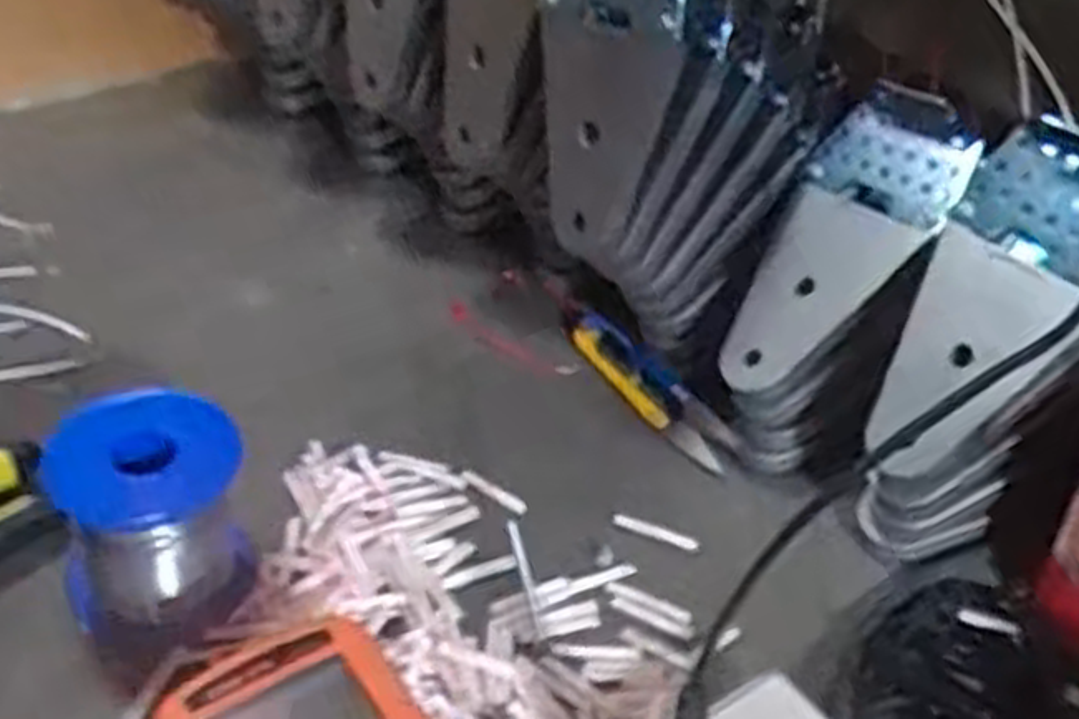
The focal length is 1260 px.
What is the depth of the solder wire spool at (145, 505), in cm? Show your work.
Endpoints: (145, 388), (145, 656)
Physical span ≈ 9.4 cm
Span in the image = 656 − 388 = 268 px
Distance = focal length × physical span ÷ span in the image = 1260 × 9.4 ÷ 268 = 44.2 cm
